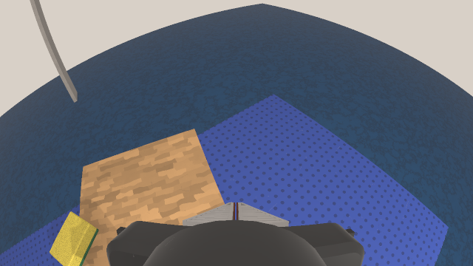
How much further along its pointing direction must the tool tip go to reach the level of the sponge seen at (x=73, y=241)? approximately 8.7cm
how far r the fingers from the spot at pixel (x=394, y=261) approximately 30.1cm
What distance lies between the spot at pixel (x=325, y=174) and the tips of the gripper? approximately 26.1cm
